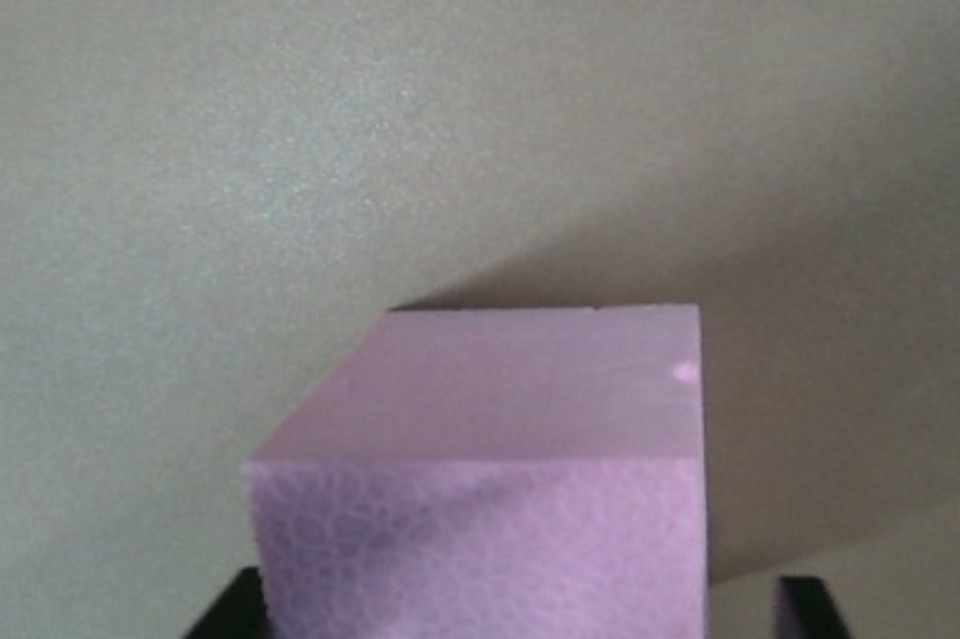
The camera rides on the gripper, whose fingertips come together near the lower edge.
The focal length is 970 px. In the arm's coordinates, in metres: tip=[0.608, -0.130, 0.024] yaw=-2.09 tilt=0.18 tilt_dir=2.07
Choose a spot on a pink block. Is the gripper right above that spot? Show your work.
Pink block: pixel (498, 535)
Spot straight below the gripper: (531, 635)
Offset right in the image ~ 0.002 m
Offset up in the image ~ 0.038 m
Image right, in the arm's axes = (cos(yaw), sin(yaw)) = (cos(-2.09), sin(-2.09)) = (-0.496, -0.868)
Image up, in the arm's axes = (-sin(yaw), cos(yaw)) = (0.868, -0.496)
Move = offset right * image right + offset up * image up = 0.002 * (-0.496, -0.868) + 0.038 * (0.868, -0.496) = (0.032, -0.021) m
New position = tip + move = (0.608, -0.130) + (0.032, -0.021) = (0.640, -0.151) m
Distance to move = sqrt(0.032**2 + (-0.021)**2) = 0.038 m
Lined up (within 0.02 m)? 0.038 >= 0.02, so no
